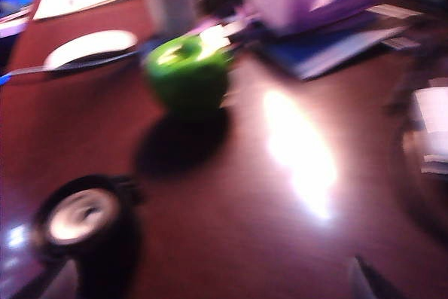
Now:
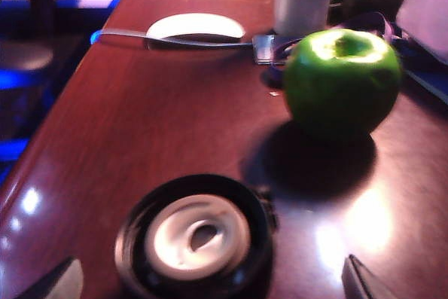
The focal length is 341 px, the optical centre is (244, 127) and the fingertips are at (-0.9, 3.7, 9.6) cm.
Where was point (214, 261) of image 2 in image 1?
[92, 229]
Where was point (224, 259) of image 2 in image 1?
[97, 226]
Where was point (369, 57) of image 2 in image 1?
[196, 58]
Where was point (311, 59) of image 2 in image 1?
[155, 70]
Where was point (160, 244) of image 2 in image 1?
[57, 228]
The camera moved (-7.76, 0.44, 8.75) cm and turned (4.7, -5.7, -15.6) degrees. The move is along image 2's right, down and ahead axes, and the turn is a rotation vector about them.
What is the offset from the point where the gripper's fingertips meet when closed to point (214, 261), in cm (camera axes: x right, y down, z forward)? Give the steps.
In image 1: (92, 229)
Lens distortion: small
Without the rotation = (92, 229) rotated by (-4.7, 5.7, 15.6) degrees = (103, 215)
Shift in x = 103 - 214 = -111 px
Pixels from centre = 103 - 244 = -141 px
Depth = (focal length * move right - pixels from centre * move ahead) / shift = (341 * (-7.76) - (-141) * 8.75) / (-111) = (-2646.16 - (-1233.75)) / (-111) = -1412.41 / (-111) = 12.7 cm
Right of the camera = (x - centre x) * depth / focal length = (214 - 244) * 12.7 / 341 = -1.1 cm
Down from the camera = (y - centre y) * depth / focal length = (261 - 127) * 12.7 / 341 = 5.0 cm
Offset = (right, down, depth) - fingertips = (-1.1, 5.0, 12.7) - (-0.9, 3.7, 9.6) = (-0.2, 1.3, 3.1) cm
Between the fingers? no
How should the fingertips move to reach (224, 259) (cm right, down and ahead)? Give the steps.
In image 1: (97, 226)
Lens distortion: small
Without the rotation = (97, 226) rotated by (-4.7, 5.7, 15.6) degrees = (108, 214)
Shift in x = 108 - 224 = -116 px
Pixels from centre = 108 - 244 = -136 px
Depth = (focal length * move right - pixels from centre * move ahead) / shift = (341 * (-7.76) - (-136) * 8.75) / (-116) = (-2646.16 - (-1190)) / (-116) = -1456.16 / (-116) = 12.6 cm
Right of the camera = (x - centre x) * depth / focal length = (224 - 244) * 12.6 / 341 = -0.7 cm
Down from the camera = (y - centre y) * depth / focal length = (259 - 127) * 12.6 / 341 = 4.9 cm
Offset = (right, down, depth) - fingertips = (-0.7, 4.9, 12.6) - (-0.9, 3.7, 9.6) = (0.2, 1.2, 3.0) cm
Between the fingers? no
